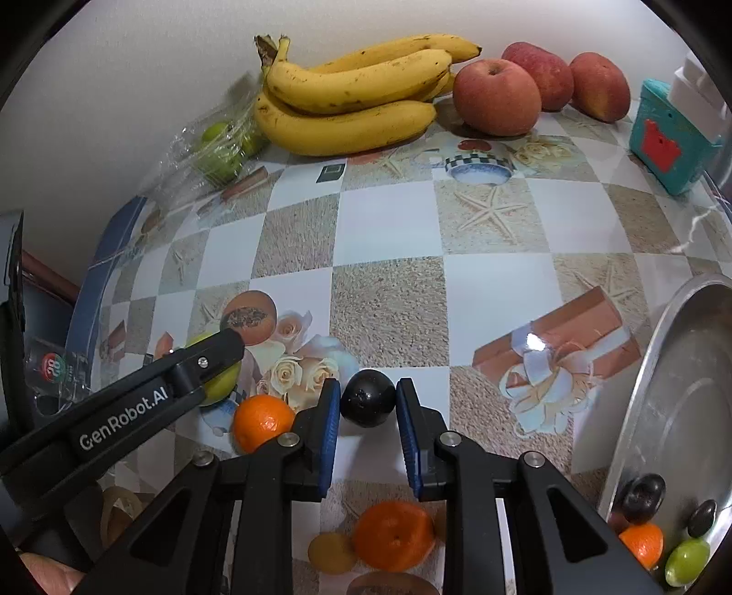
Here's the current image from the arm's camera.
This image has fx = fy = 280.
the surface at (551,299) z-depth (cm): 13
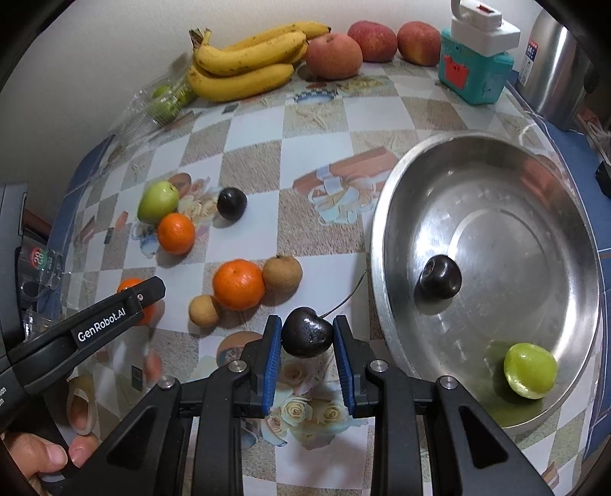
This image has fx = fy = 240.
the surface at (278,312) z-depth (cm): 17
